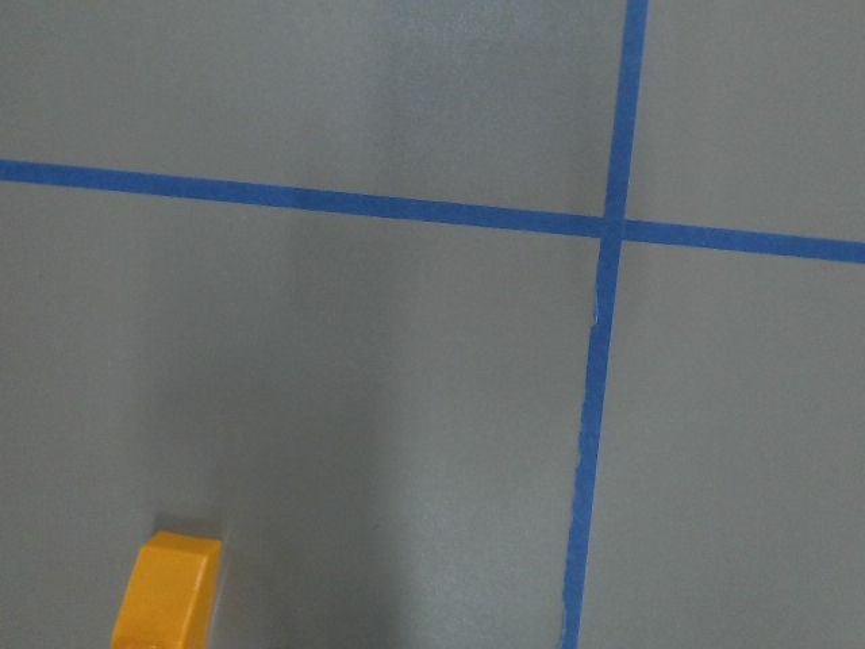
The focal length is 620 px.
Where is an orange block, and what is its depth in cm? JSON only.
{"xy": [166, 609], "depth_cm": 27.1}
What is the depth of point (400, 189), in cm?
29.4
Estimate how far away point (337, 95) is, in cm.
29.3
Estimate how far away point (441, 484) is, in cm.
29.9
